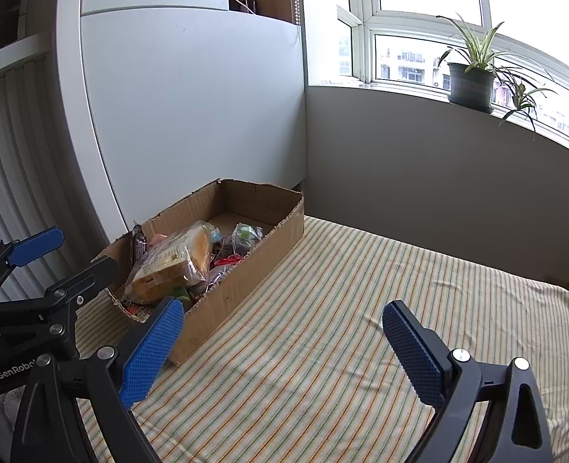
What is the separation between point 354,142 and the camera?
2.297 feet

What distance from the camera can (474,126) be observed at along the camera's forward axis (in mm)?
482

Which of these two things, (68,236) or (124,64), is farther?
(68,236)

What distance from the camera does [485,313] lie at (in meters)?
0.219

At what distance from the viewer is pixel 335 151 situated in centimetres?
74.8

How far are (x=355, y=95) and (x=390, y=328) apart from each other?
69.4 centimetres

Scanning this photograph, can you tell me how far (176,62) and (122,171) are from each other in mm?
203

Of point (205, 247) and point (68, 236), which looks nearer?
point (205, 247)

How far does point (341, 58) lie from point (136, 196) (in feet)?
3.743

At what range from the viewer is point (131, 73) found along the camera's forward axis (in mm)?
267

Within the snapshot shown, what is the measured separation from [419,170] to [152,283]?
69.7 cm

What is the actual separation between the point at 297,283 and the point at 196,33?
45.1 cm

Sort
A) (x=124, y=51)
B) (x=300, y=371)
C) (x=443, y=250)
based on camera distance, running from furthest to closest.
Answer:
(x=443, y=250) > (x=124, y=51) > (x=300, y=371)

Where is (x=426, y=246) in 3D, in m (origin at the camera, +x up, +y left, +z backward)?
(-0.049, -0.463, -0.731)

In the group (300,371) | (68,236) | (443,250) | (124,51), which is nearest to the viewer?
(300,371)

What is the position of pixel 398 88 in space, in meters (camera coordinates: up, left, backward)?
(0.765, -0.616, -1.101)

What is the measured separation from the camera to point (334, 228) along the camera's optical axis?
1.233ft

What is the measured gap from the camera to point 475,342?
19.4 centimetres

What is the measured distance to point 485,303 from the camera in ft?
0.754

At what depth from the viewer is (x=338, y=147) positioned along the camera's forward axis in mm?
739

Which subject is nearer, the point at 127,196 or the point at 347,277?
the point at 347,277

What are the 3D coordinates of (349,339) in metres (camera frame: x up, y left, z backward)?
(-0.106, -0.064, -0.226)

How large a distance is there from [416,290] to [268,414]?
0.213 metres
